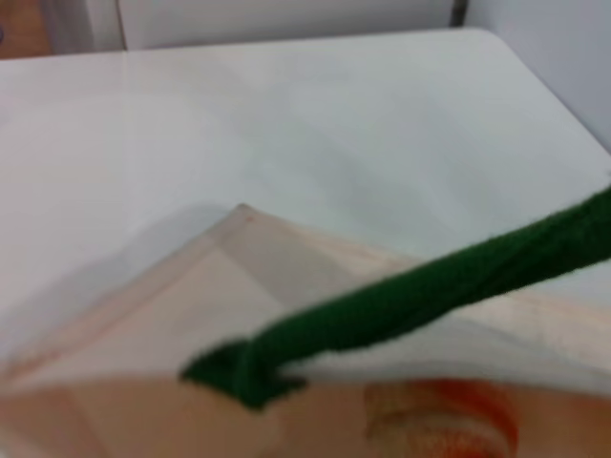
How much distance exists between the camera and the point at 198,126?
473mm

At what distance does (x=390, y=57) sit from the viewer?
0.568m

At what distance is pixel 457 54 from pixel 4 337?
0.466 metres

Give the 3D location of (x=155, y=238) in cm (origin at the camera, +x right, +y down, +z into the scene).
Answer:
(-10.4, 0.5, 38.4)

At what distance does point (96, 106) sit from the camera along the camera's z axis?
48.5 cm

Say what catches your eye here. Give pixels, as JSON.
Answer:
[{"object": "bread", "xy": [449, 421]}, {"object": "handle", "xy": [410, 296]}]

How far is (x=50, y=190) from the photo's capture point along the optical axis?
1.353 ft

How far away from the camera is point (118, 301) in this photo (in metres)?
0.345

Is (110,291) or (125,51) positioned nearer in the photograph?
(110,291)

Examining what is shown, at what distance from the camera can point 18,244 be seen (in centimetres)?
37.6

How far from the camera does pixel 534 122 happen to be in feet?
1.649

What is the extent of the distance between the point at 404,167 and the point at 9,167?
0.967 feet

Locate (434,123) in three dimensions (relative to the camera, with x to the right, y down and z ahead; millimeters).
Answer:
(105, -91, 495)

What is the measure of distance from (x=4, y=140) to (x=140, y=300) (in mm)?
201

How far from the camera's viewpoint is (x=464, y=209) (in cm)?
42.2

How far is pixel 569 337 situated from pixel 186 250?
241mm

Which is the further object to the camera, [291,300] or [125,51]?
[125,51]
